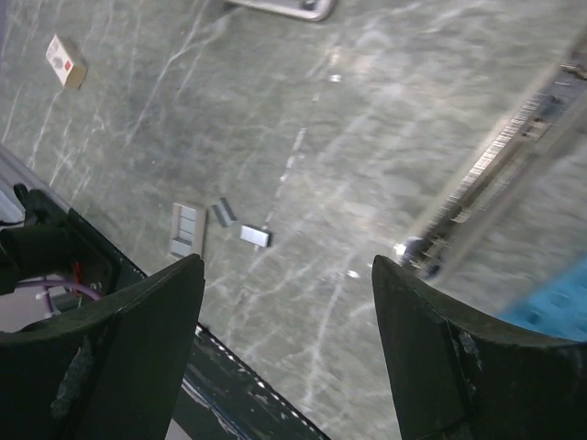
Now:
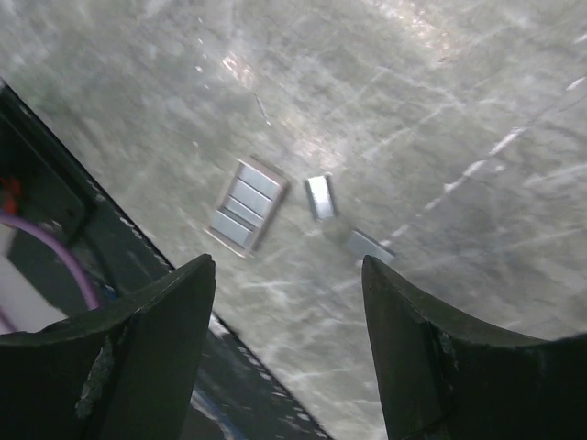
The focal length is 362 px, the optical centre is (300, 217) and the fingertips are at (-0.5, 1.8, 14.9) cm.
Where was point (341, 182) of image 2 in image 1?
[231, 199]
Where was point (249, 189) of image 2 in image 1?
[187, 221]
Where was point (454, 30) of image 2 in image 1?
[255, 94]
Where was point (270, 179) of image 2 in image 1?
[193, 209]
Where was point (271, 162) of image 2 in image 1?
[197, 201]
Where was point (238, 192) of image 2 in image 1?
[183, 225]
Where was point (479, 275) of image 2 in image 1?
[319, 228]
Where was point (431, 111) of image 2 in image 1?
[259, 139]
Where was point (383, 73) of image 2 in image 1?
[232, 128]
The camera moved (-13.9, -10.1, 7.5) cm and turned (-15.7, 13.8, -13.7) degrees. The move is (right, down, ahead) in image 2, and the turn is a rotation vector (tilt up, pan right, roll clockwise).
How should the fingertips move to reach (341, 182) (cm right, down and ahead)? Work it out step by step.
Same point in image 1: (231, 199)
Lens distortion: small
With the camera's turn undone = (231, 199) rotated by (15.7, -13.8, 13.7) degrees = (147, 60)
Shift in x = 147 - 341 = -194 px
Pixels from centre = 147 - 300 = -153 px
Depth = (focal length * move right - pixels from centre * move ahead) / shift = (362 * (-13.9) - (-153) * 7.5) / (-194) = (-5031.8 - (-1147.5)) / (-194) = -3884.3 / (-194) = 20.0 cm
Right of the camera = (x - centre x) * depth / focal length = (341 - 300) * 20.0 / 362 = 2.3 cm
Down from the camera = (y - centre y) * depth / focal length = (182 - 217) * 20.0 / 362 = -1.9 cm
Offset = (right, down, depth) - fingertips = (2.3, -1.9, 20.0) - (-0.5, 1.8, 14.9) = (2.8, -3.7, 5.1) cm
Would the fingertips close on that exact spot? no
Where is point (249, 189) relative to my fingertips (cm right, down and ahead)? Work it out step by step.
Same point in image 1: (187, 221)
Lens distortion: small
With the camera's turn undone = (187, 221) rotated by (15.7, -13.8, 13.7) degrees = (89, 71)
Shift in x = 89 - 249 = -160 px
Pixels from centre = 89 - 300 = -211 px
Depth = (focal length * move right - pixels from centre * move ahead) / shift = (362 * (-13.9) - (-211) * 7.5) / (-160) = (-5031.8 - (-1582.5)) / (-160) = -3449.3 / (-160) = 21.6 cm
Right of the camera = (x - centre x) * depth / focal length = (249 - 300) * 21.6 / 362 = -3.0 cm
Down from the camera = (y - centre y) * depth / focal length = (189 - 217) * 21.6 / 362 = -1.7 cm
Offset = (right, down, depth) - fingertips = (-3.0, -1.7, 21.6) - (-0.5, 1.8, 14.9) = (-2.5, -3.5, 6.7) cm
Would the fingertips close on that exact spot? no
